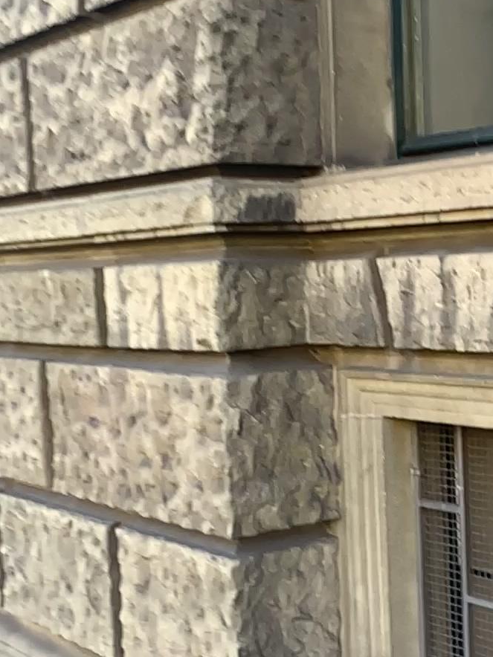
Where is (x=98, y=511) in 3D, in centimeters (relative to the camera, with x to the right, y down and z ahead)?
(-47, 58, 377)

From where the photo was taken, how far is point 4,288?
4.34 metres

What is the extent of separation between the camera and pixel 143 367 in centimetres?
354

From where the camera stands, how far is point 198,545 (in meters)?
3.36

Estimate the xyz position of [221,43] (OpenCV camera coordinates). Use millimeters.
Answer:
(-67, -770, 3226)

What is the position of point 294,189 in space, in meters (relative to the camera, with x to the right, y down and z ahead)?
(0.13, -0.38, 3.24)

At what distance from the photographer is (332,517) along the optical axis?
3.36 meters

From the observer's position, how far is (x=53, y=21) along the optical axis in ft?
12.5

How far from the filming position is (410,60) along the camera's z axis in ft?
12.3

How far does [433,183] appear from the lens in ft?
9.45

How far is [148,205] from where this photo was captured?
3462 millimetres

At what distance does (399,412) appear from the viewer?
3.07 meters
